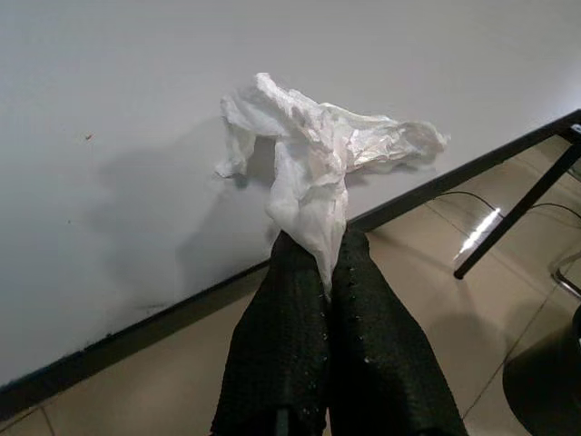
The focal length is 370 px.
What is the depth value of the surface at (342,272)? 69 millimeters
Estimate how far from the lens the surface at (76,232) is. 119 millimeters
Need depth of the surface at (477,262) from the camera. 919 millimeters
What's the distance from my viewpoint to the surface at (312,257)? 73 millimeters
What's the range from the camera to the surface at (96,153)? 136 millimeters
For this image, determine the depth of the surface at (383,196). 145 millimeters
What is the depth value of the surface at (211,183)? 135 millimeters
